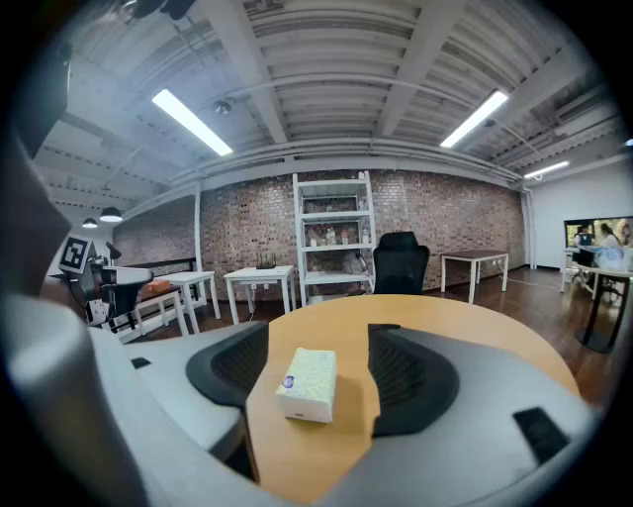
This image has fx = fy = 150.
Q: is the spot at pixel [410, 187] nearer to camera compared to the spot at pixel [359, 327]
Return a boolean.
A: false
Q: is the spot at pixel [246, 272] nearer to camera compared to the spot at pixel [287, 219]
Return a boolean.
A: true
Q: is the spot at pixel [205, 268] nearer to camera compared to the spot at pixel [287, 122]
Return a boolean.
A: false
